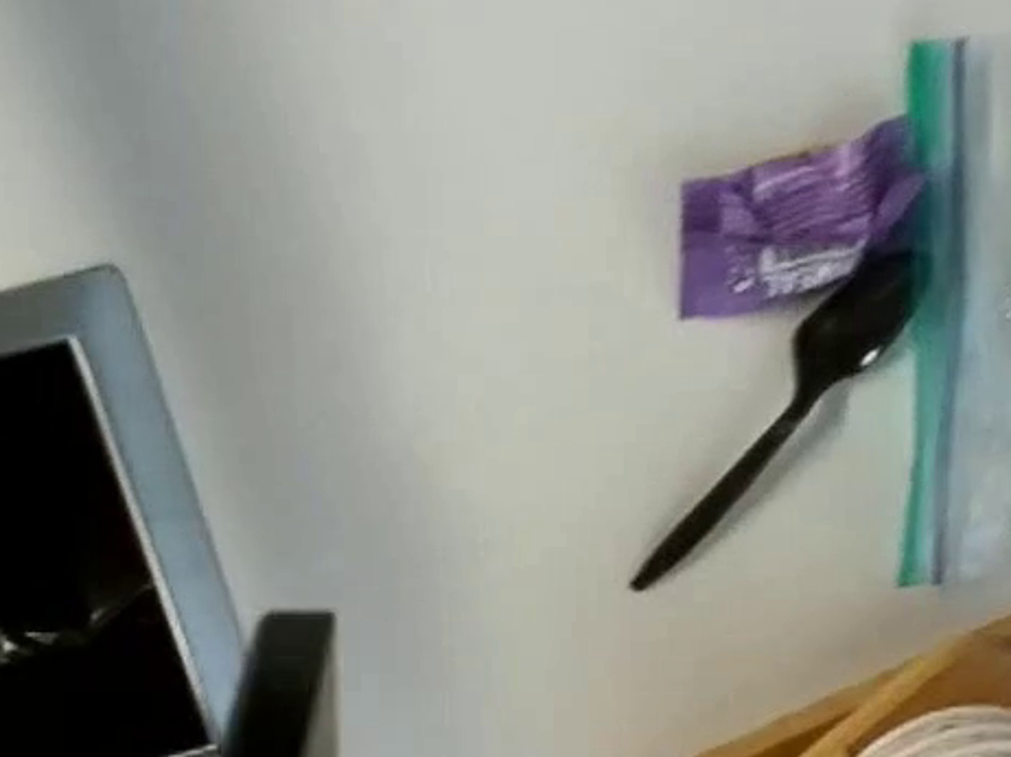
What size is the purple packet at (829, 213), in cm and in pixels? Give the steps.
Actual span ≈ 6.9 cm
Edge pixels: (681, 259), (917, 187)
Span in the image = √((917 − 681)² + (259 − 187)²) = 247 px
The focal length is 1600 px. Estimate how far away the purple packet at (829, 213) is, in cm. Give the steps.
Depth = focal length × actual span / span in the image = 1600 × 6.9 / 247 = 44.7 cm
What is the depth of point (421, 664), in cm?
52.4
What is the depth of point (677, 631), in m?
0.540
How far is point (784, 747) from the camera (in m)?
0.565
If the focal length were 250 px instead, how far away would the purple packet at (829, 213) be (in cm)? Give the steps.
Depth = focal length × actual span / span in the image = 250 × 6.9 / 247 = 7.0 cm
